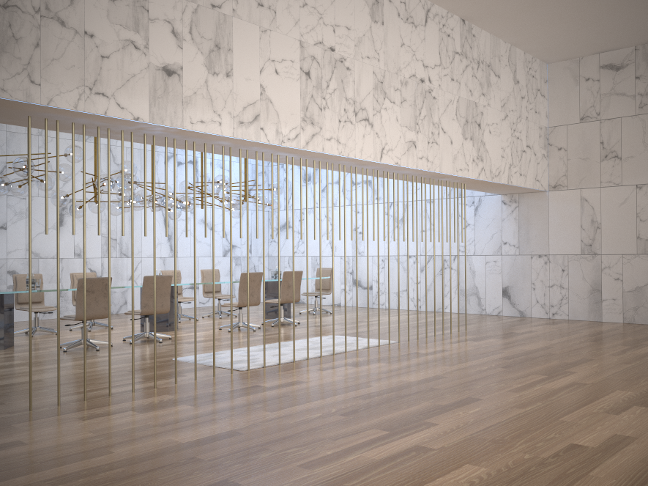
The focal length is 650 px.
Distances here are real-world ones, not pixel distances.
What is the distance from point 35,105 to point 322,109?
3.44m

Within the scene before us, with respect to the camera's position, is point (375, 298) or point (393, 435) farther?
point (375, 298)

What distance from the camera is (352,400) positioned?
5.67m

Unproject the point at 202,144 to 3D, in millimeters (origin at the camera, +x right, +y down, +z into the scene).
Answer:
(-1330, -1082, 7145)

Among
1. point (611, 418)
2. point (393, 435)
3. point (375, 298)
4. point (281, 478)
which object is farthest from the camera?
point (375, 298)

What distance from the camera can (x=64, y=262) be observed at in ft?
44.9

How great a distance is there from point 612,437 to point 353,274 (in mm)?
11613

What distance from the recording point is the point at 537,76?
1237 centimetres

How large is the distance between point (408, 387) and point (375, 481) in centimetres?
264

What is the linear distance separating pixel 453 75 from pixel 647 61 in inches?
160

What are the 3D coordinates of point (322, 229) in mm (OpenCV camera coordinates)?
(-36, -338, 16685)

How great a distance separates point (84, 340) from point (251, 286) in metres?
5.35

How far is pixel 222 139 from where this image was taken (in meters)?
6.88

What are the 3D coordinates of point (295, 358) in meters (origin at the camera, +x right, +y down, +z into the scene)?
(-0.35, 1.40, 7.89)

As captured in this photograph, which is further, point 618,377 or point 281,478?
point 618,377

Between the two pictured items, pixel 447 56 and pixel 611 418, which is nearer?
pixel 611 418

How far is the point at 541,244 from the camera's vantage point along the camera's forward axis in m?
12.8

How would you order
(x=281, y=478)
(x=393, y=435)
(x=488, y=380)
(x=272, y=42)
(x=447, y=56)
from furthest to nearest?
(x=447, y=56)
(x=272, y=42)
(x=488, y=380)
(x=393, y=435)
(x=281, y=478)

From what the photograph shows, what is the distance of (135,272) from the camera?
1491 centimetres

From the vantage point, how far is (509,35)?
36.4 ft

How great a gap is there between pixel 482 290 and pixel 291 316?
406 centimetres

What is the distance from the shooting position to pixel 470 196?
1387 cm

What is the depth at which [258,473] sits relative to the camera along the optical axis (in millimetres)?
3784
